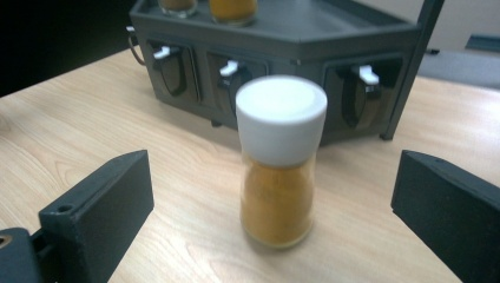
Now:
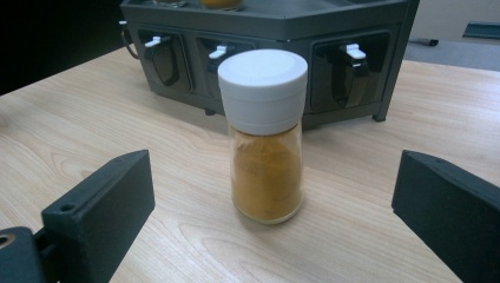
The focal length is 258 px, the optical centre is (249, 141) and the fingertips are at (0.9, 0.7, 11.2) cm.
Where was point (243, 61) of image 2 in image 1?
[262, 91]
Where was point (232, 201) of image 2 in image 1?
[240, 221]
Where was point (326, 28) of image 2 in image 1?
[340, 51]
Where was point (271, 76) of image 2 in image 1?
[292, 111]
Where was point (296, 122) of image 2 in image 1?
[311, 154]
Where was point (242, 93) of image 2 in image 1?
[261, 126]
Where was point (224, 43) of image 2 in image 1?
[235, 59]
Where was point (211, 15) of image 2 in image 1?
[223, 32]
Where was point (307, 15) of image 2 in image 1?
[322, 39]
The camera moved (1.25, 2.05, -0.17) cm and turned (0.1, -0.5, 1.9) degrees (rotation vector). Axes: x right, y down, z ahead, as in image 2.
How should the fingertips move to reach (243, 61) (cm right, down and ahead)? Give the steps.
Match in image 1: (262, 91)
Lens distortion: small
With the camera's turn undone = (262, 91) rotated by (-0.1, 0.5, -1.9) degrees = (263, 91)
Shift in y = 91 - 61 = 30 px
Pixels from centre = 91 - 141 = -50 px
Depth = (focal length * move down - pixels from centre * move ahead) / shift = (258 * 2.05 - (-50) * (-0.17)) / 30 = (528.9 - 8.5) / 30 = 520.4 / 30 = 17.3 cm
Right of the camera = (x - centre x) * depth / focal length = (243 - 249) * 17.3 / 258 = -0.4 cm
Down from the camera = (y - centre y) * depth / focal length = (61 - 141) * 17.3 / 258 = -5.4 cm
From the fingertips = (right, down, depth) - fingertips = (-0.4, -5.4, 17.3) - (0.9, 0.7, 11.2) = (-1.3, -6.1, 6.1) cm
Is that point where the fingertips would close? no
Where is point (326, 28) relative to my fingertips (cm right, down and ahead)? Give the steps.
Match in image 1: (340, 51)
Lens distortion: small
With the camera's turn undone = (340, 51) rotated by (-0.1, 0.5, -1.9) degrees = (339, 48)
Shift in y = 48 - 28 = 20 px
Pixels from centre = 48 - 141 = -93 px
Depth = (focal length * move down - pixels from centre * move ahead) / shift = (258 * 2.05 - (-93) * (-0.17)) / 20 = (528.9 - 15.81) / 20 = 513.09 / 20 = 25.7 cm
Right of the camera = (x - centre x) * depth / focal length = (326 - 249) * 25.7 / 258 = 7.7 cm
Down from the camera = (y - centre y) * depth / focal length = (28 - 141) * 25.7 / 258 = -11.3 cm
From the fingertips = (right, down, depth) - fingertips = (7.7, -11.3, 25.7) - (0.9, 0.7, 11.2) = (6.8, -12.0, 14.5) cm
Is that point where the fingertips would close? no
